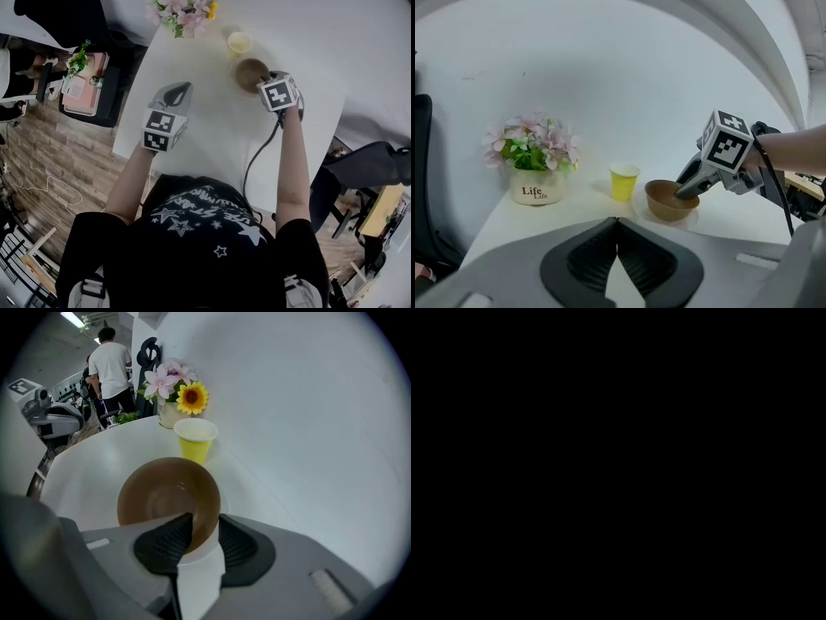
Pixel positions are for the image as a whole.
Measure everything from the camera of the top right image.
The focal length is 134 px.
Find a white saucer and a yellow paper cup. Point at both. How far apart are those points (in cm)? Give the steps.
White saucer: pixel (696, 216), depth ≈ 27.2 cm
Yellow paper cup: pixel (623, 182), depth ≈ 29.3 cm
Gap across the image ≈ 19.2 cm
Depth gap = 29.3 - 27.2 = 2.1 cm
Straight-line distance = sqrt(gap across the image^2 + depth gap^2) = sqrt(19.2^2 + 2.1^2) = 19.3 cm
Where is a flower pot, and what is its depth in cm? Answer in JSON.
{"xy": [535, 167], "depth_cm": 23.4}
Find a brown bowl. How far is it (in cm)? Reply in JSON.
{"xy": [667, 198], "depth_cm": 29.5}
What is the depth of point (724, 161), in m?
0.17
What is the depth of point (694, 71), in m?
0.39
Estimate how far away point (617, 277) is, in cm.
14.4
